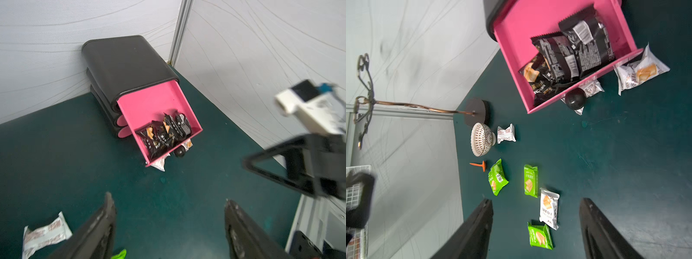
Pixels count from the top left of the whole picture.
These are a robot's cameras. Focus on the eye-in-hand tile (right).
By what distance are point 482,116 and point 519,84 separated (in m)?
0.37

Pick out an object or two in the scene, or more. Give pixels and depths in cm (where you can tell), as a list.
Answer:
- orange peg (482, 165): 60.3 cm
- patterned white bowl (481, 139)

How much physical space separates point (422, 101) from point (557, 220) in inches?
31.83

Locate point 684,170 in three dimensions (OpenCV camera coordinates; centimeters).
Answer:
(23.4, 5.4, 18.7)

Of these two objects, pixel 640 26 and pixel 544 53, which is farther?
pixel 640 26

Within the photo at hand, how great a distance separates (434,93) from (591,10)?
2.533 feet

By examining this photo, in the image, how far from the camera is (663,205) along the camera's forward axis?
0.662ft

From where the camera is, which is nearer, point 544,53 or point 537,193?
point 544,53

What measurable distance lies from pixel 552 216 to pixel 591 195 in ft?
0.35

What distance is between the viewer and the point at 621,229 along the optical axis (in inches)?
9.48

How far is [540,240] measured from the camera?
36.0 centimetres

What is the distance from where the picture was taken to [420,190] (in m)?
0.74

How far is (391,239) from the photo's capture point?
0.64m

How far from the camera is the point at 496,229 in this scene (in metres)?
0.52

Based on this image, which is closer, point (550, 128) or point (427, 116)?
point (550, 128)

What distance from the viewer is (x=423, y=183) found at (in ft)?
2.49

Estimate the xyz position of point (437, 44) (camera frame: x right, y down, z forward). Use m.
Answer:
(-0.283, -0.279, 0.529)

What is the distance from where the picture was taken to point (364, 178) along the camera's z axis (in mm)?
205
